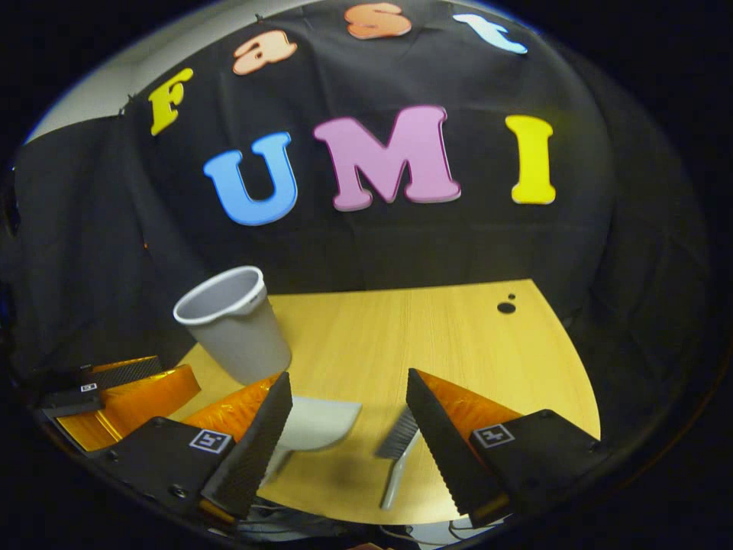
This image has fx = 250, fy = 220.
How big is the depth gap between point x=291, y=176 and the dustpan at x=318, y=423? Reply in plain English.
0.157 metres farther.

How big is the depth gap between point x=175, y=147 and point x=244, y=425? Reply in plain English.
0.350 metres farther.

How big is the depth gap between point x=517, y=259 and the bin at x=236, y=325? Reply in plain English.
0.223 metres farther.

